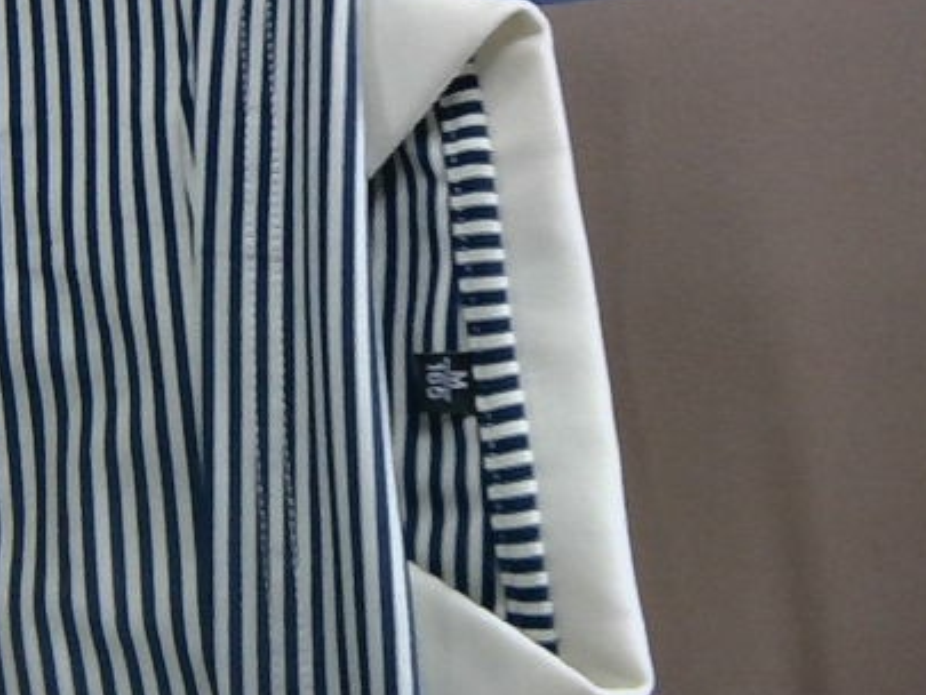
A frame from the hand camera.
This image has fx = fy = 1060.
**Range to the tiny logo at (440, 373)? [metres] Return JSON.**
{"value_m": 0.243}

